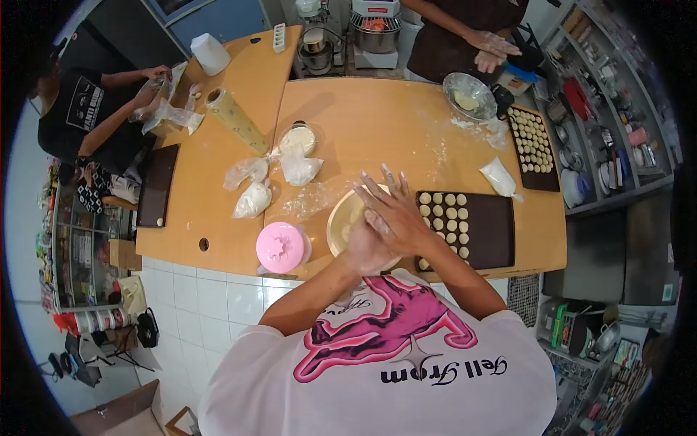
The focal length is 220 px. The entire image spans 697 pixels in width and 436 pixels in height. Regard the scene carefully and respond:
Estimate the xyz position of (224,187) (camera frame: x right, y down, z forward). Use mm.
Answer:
(-410, -107, 653)

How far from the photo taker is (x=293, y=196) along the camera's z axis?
669 millimetres

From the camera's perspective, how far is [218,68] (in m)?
0.74

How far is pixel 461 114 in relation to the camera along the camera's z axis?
2.228ft

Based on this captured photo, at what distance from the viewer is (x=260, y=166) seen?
0.66m

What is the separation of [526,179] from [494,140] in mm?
191

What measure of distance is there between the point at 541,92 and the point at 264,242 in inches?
92.99

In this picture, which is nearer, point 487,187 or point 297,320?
point 297,320

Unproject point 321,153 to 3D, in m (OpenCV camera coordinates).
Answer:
(-0.087, -0.212, 0.689)

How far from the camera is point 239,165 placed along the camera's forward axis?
2.193 ft

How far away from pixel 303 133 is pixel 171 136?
0.67 metres

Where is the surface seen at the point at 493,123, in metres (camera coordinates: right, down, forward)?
(0.533, -0.354, 0.638)

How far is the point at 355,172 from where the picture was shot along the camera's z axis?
0.67 meters

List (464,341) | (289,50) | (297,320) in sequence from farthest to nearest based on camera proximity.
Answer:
(289,50) → (297,320) → (464,341)

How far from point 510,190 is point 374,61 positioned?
1.40 meters

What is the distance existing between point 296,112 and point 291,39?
489 mm

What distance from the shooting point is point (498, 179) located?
60.4 cm

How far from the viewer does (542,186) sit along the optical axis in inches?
24.09

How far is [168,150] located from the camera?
70.6 cm

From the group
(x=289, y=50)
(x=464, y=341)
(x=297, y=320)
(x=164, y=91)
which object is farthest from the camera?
(x=289, y=50)

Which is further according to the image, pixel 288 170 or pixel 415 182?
pixel 415 182

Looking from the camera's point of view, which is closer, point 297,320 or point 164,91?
point 297,320

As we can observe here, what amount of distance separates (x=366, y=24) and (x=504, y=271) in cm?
157.7
